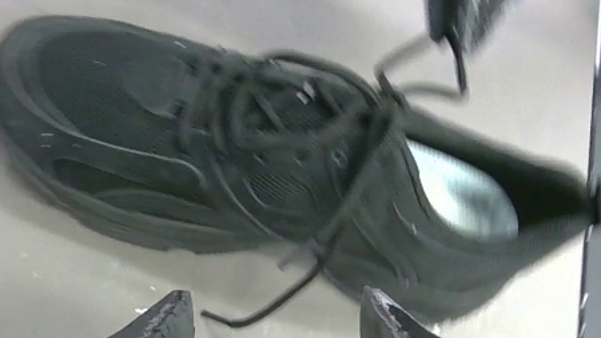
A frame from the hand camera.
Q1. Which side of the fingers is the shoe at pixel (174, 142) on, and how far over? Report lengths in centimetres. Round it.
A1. Left 4 centimetres.

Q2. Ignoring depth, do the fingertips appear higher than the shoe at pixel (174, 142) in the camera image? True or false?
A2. False.

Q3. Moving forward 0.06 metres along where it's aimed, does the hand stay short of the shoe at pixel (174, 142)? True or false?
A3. True.

